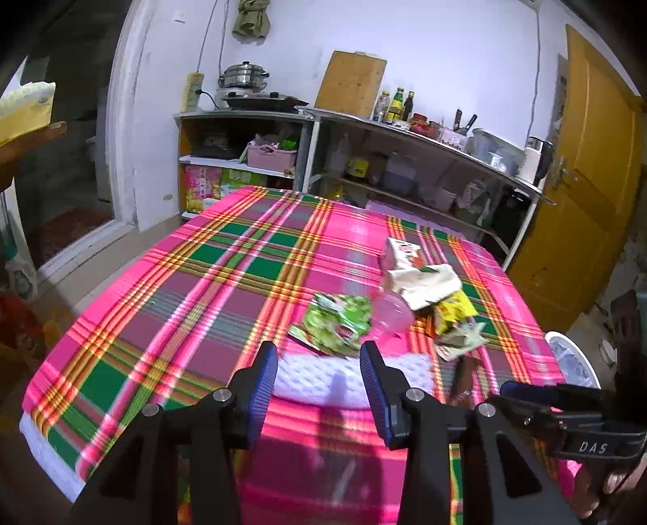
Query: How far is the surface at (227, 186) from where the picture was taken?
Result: about 46 inches
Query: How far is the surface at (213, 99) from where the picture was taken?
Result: about 40 inches
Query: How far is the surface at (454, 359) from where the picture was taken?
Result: about 9 inches
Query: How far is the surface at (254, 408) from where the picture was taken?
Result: about 3 inches
